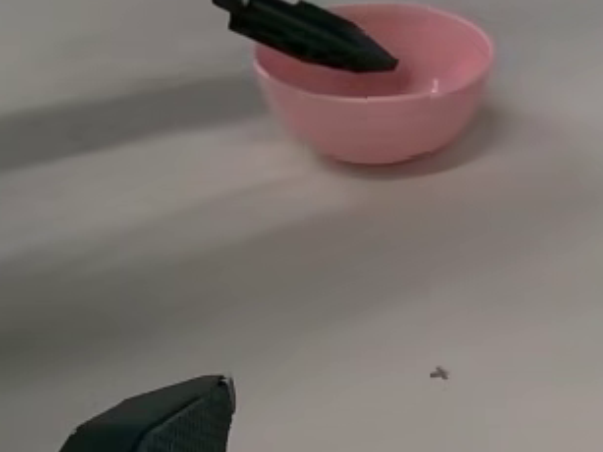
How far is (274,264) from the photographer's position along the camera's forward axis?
34.8cm

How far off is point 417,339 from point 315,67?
17.9cm

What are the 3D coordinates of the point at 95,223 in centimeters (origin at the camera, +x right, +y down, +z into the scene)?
(-9.6, 0.0, 38.8)

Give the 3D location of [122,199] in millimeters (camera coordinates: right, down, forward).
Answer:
(-86, -12, 402)

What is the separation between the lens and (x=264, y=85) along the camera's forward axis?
1.304 ft

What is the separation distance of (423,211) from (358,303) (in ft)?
0.239

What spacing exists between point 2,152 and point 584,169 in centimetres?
31.1

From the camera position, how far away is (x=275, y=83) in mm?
385

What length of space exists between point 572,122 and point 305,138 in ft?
0.501

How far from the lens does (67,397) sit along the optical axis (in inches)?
11.62

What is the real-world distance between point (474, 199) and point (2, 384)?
0.221m

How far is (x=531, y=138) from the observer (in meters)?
0.418

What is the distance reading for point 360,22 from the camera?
0.438 m

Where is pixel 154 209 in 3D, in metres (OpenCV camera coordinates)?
(-0.069, -0.007, 0.393)

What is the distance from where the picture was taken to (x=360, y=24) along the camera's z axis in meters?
0.439

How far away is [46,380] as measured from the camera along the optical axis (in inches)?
11.95

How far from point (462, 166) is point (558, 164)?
51mm

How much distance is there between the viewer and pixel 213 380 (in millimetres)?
100
